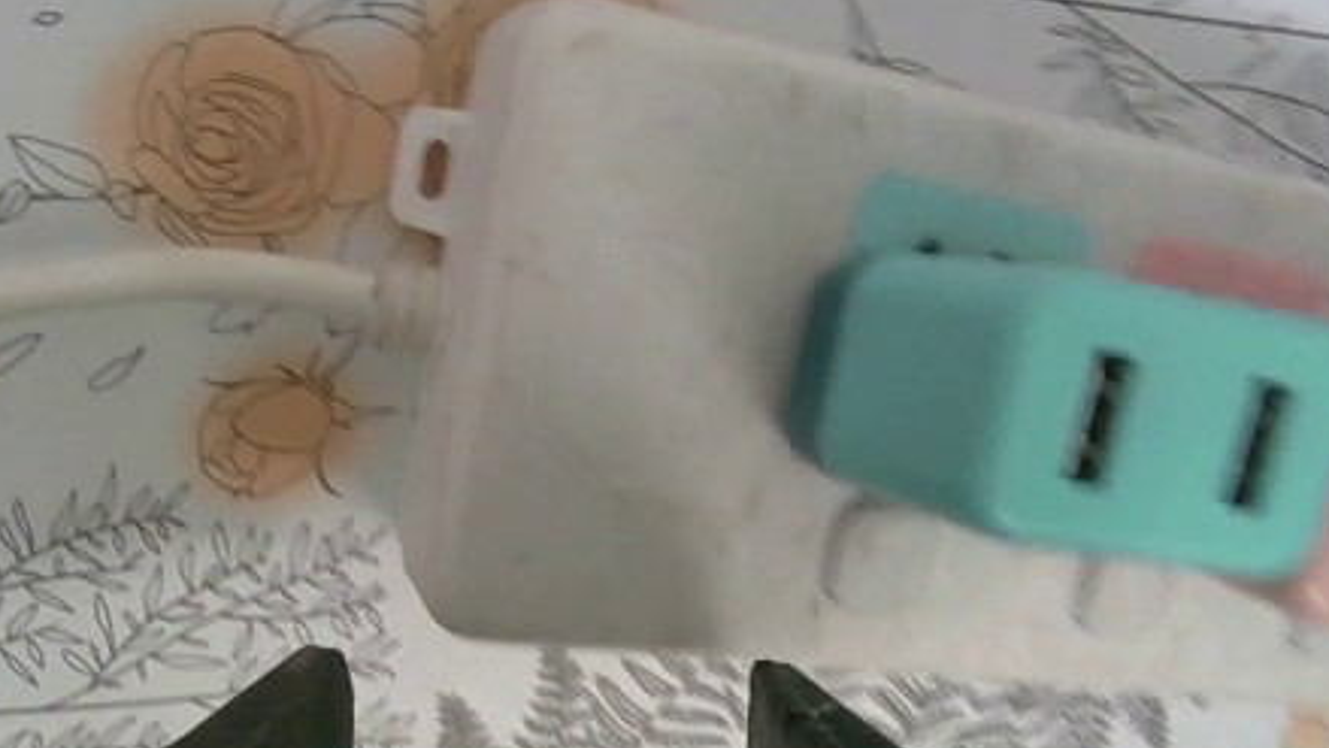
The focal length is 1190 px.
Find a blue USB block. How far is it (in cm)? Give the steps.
Pixel: (1097, 413)
Endpoints: (1046, 544), (1105, 275)
Apparent span = sqrt((1105 - 1046)**2 + (544 - 275)**2) = 275 px
Physical span ~ 2.5 cm
Distance from the camera = focal length * physical span / apparent span = 1190 * 2.5 / 275 = 10.8 cm
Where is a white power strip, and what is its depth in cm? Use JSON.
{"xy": [658, 177], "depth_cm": 13.7}
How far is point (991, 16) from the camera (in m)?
0.17
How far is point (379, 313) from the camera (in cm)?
16.5
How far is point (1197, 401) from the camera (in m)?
0.11
